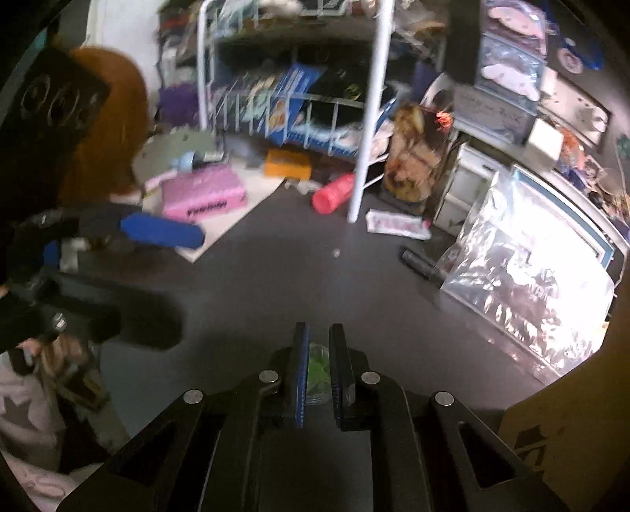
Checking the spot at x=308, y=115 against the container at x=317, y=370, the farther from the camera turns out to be the spot at x=308, y=115.
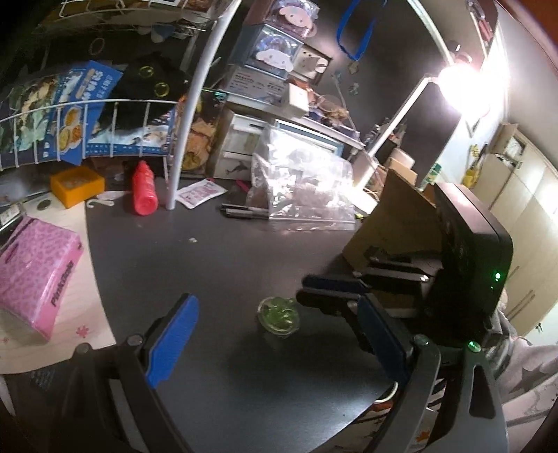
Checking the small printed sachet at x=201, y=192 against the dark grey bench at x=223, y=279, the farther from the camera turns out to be the small printed sachet.
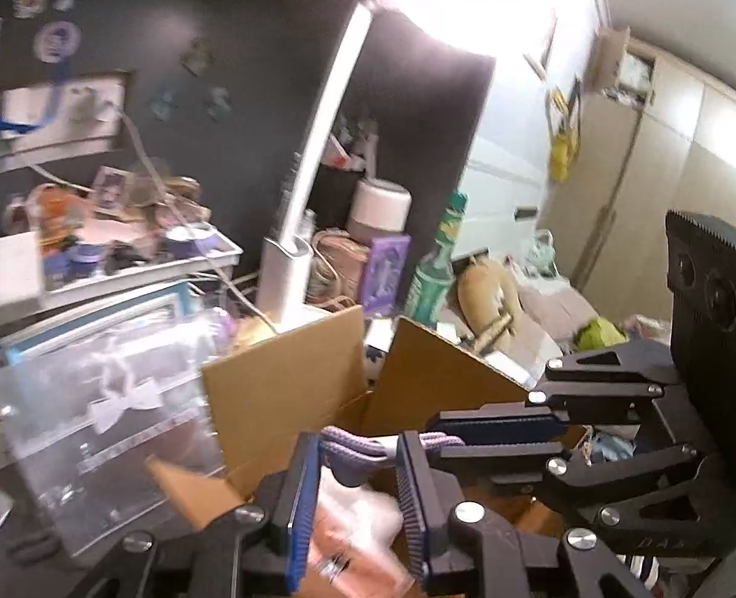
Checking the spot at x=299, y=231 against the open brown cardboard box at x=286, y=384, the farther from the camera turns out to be the spot at x=299, y=231.
